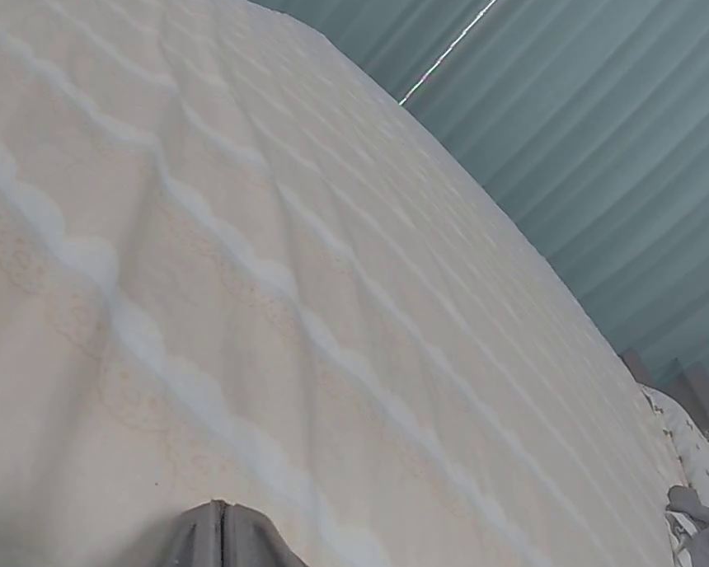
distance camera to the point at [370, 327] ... 0.23 meters
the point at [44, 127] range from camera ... 0.14 meters
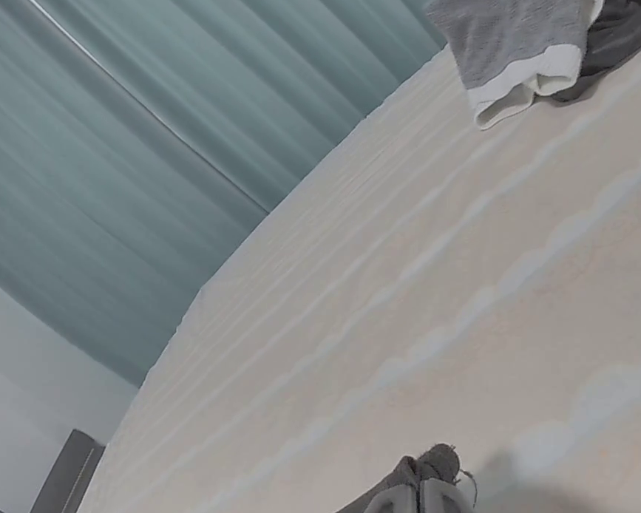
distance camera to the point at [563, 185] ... 0.17 meters
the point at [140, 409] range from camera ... 0.84 meters
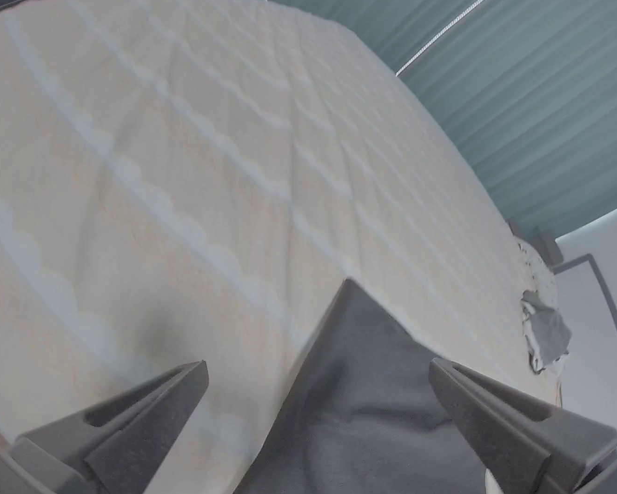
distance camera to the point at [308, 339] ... 0.16 meters
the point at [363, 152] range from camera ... 0.32 meters
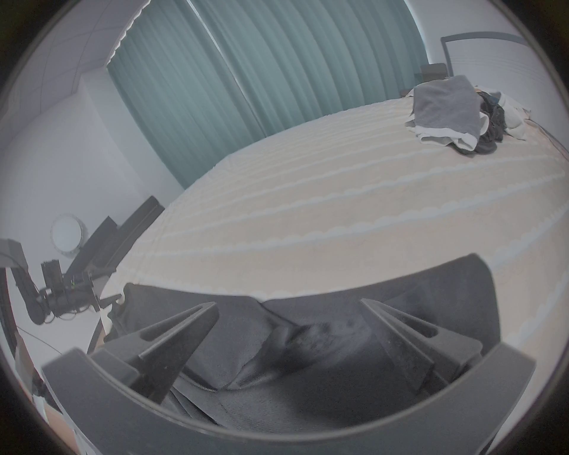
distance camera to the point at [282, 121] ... 1.30 meters
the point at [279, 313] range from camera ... 0.12 meters
